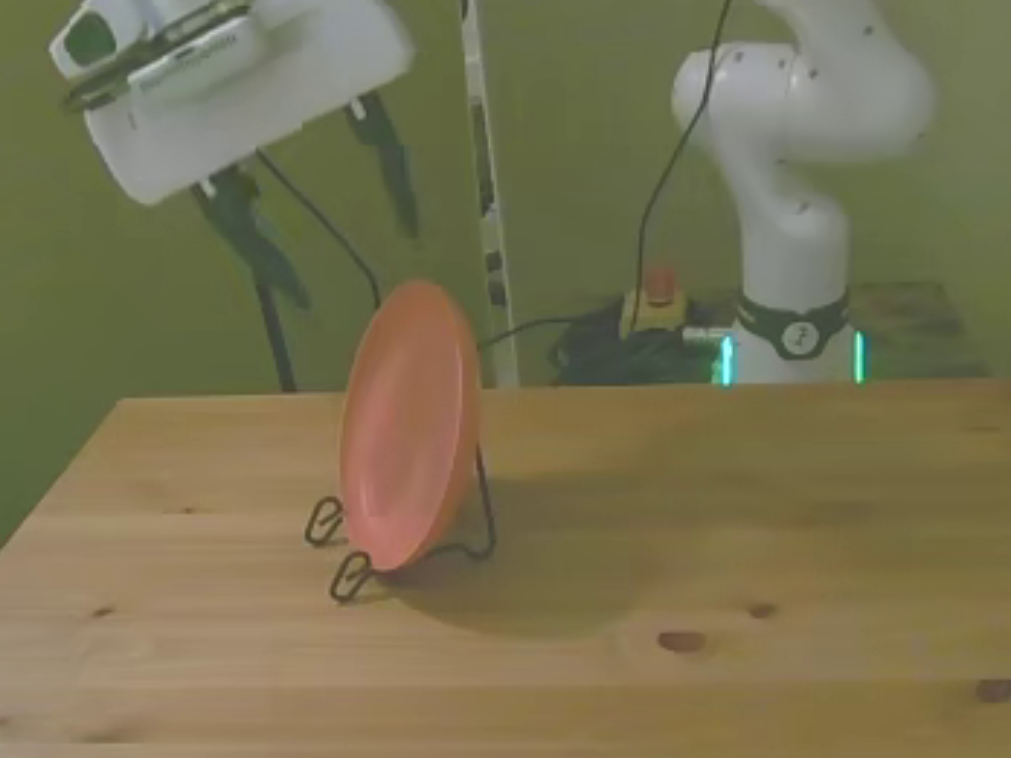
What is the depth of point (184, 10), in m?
0.623
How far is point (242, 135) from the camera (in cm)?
68.0
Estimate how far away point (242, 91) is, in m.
0.668
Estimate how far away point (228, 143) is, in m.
0.682
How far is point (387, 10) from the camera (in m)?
0.661
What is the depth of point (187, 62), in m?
0.662
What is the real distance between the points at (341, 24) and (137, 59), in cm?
11.9
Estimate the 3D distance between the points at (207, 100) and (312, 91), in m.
0.063
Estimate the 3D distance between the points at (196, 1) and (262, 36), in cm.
4.3
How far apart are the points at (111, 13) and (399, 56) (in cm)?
15.8
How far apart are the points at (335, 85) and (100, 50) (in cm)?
13.1
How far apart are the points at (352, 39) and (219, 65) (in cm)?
8.2
